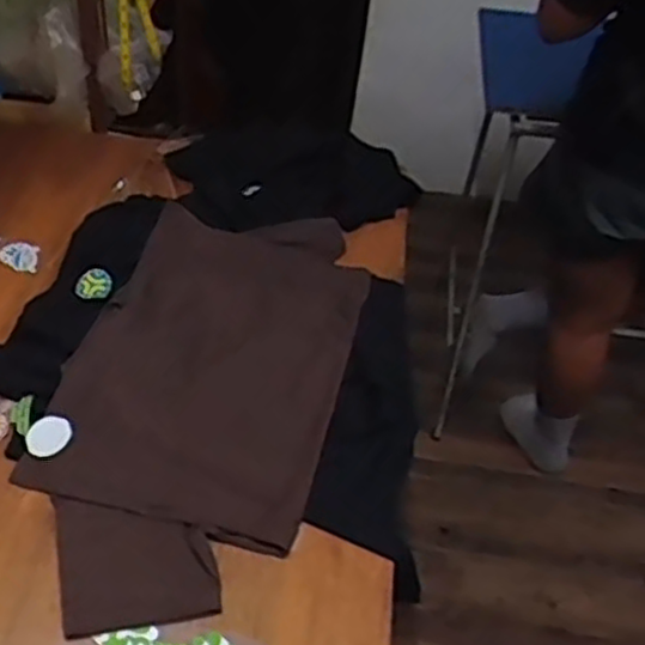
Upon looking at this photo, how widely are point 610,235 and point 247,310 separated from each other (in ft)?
2.442

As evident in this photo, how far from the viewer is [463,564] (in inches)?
74.29

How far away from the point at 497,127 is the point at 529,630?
1057 millimetres

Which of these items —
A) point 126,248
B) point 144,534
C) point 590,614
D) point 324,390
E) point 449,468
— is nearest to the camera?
point 144,534

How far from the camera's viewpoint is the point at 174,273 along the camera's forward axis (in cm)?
122.3

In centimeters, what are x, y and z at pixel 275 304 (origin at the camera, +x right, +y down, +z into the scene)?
(-7.0, -2.5, 122.8)

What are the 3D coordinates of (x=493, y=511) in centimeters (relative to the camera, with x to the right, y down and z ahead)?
(39.6, 44.7, 201.0)

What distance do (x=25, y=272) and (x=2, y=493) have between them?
421 millimetres

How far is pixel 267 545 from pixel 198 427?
0.178 meters

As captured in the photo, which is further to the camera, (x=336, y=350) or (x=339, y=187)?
(x=339, y=187)

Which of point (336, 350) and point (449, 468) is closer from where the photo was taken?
point (336, 350)

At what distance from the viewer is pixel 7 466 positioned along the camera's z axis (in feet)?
3.239

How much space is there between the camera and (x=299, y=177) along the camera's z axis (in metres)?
1.445

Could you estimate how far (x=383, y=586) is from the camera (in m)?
0.939

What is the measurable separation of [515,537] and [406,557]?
3.415 ft

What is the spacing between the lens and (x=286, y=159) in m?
1.442

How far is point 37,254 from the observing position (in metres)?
1.294

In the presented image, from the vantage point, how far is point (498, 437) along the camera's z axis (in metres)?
2.216

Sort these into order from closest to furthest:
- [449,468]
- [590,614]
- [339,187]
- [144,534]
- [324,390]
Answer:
[144,534]
[324,390]
[339,187]
[590,614]
[449,468]

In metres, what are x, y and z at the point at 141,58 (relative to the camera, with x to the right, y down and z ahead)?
(-0.320, -0.461, 1.499)

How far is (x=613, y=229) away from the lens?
1.592m

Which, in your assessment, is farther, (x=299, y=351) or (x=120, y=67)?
(x=120, y=67)

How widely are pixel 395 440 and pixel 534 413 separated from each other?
1016 millimetres
